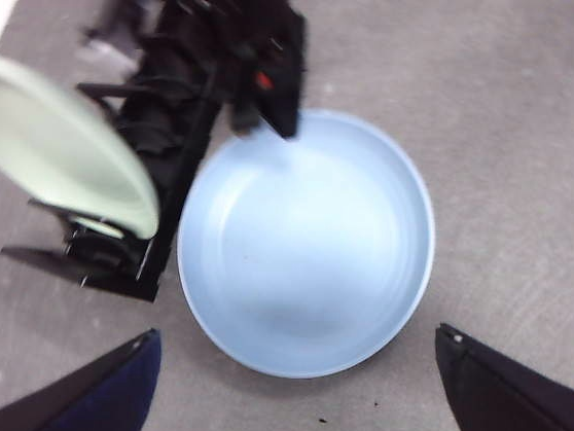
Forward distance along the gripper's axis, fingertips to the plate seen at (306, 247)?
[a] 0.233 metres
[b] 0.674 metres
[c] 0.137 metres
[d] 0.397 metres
[a]
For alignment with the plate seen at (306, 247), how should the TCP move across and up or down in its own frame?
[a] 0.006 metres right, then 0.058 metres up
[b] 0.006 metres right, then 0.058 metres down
[b]
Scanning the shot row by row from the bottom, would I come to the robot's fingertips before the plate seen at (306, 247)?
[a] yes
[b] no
[a]
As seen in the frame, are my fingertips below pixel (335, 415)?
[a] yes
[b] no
[b]
